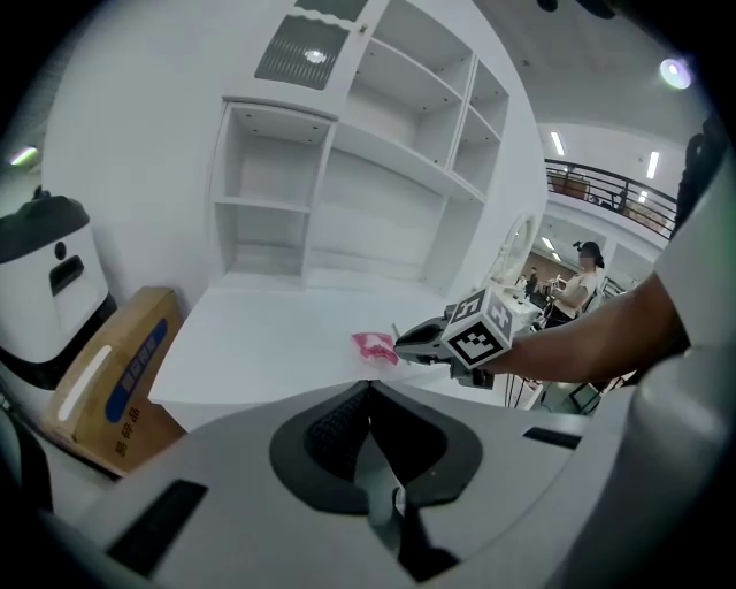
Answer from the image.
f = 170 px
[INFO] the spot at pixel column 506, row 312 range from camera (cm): 19.9
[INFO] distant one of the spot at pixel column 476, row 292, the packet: packet
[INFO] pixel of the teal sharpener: not visible
